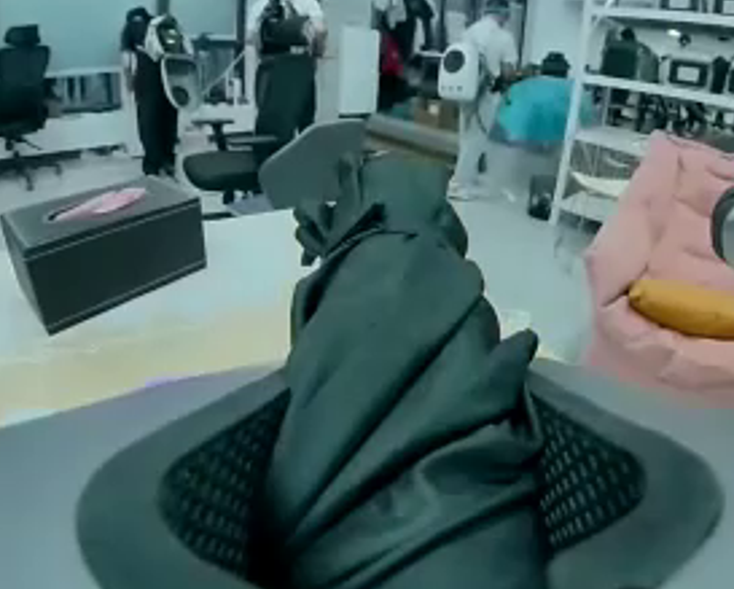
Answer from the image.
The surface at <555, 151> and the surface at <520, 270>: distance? That's roughly 146.9 centimetres.
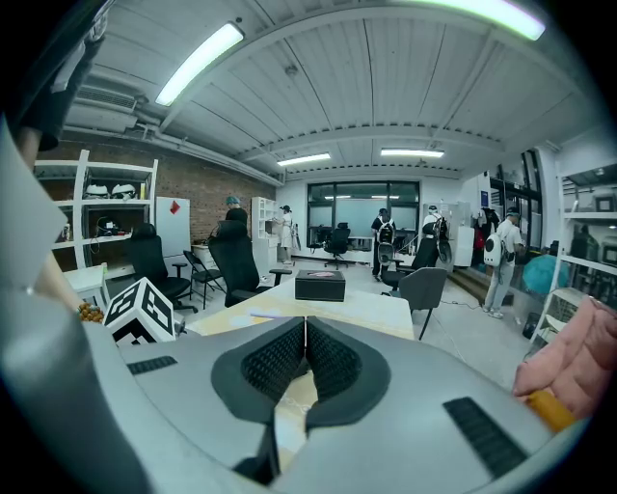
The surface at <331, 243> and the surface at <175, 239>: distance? That's roughly 340.3 centimetres.
